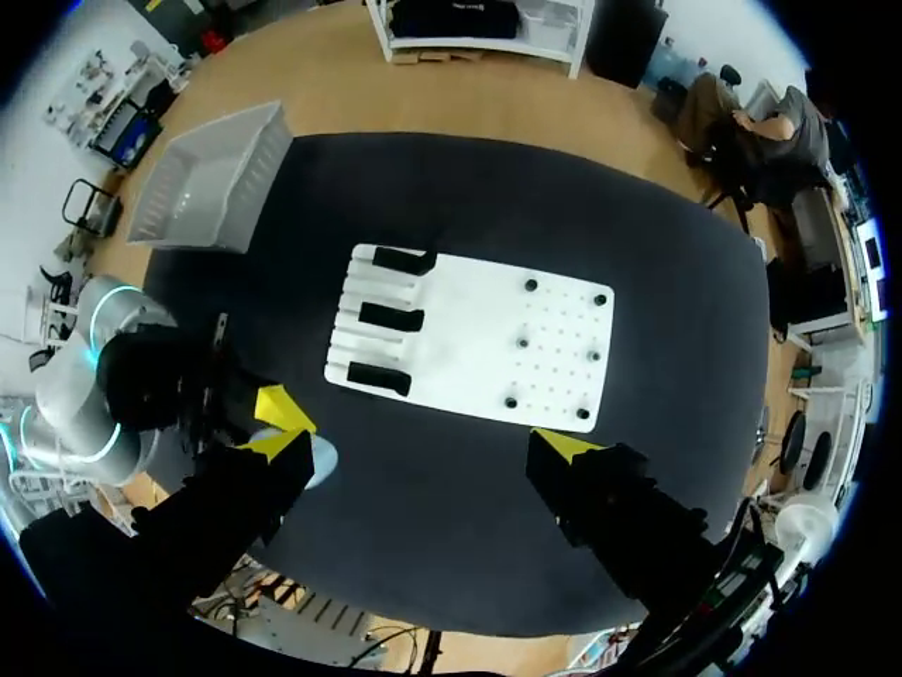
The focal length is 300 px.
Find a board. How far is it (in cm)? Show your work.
Location: (479, 330)
Opposite edges: (457, 412), (485, 261)
Size in the image = sqrt((485 - 457)**2 + (412 - 261)**2) = 154 px
Physical size ~ 15.9 cm
Depth = focal length * physical size / size in the image = 300 * 15.9 / 154 = 31.0 cm
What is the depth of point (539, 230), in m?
0.31
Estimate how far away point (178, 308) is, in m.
0.36
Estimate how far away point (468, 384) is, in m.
0.29
